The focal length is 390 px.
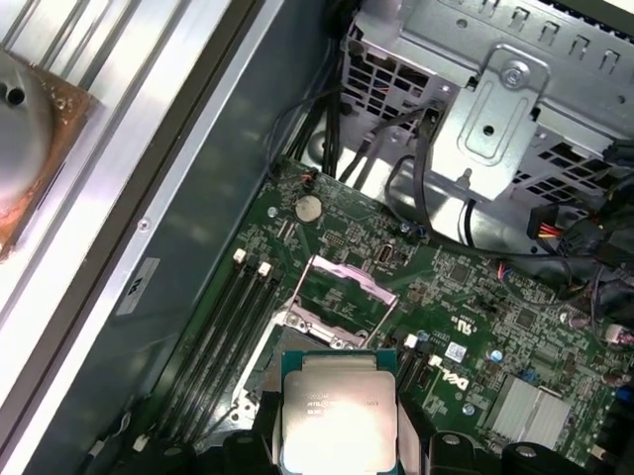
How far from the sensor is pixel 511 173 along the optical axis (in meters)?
0.216

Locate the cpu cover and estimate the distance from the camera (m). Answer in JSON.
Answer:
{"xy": [356, 277], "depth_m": 0.293}

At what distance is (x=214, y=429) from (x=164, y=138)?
8.76 inches

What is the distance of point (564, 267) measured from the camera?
28.8cm

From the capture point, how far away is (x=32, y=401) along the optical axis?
14.1 cm

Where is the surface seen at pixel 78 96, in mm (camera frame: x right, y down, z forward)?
(-196, -120, 319)

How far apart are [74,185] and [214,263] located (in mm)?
148

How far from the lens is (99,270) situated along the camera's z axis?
0.475ft

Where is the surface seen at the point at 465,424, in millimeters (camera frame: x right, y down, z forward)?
(107, 132, 282)

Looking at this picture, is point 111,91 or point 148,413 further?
point 111,91

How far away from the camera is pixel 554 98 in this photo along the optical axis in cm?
22.0

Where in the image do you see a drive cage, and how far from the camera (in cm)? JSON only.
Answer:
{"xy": [506, 110], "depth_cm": 22.0}

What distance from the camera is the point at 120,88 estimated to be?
13.08 inches

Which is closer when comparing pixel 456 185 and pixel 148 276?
pixel 148 276

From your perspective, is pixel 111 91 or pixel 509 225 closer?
pixel 509 225

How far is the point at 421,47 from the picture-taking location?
0.740ft

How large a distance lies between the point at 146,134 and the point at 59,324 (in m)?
0.228

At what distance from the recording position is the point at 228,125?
6.85 inches

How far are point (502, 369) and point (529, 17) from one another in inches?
9.14
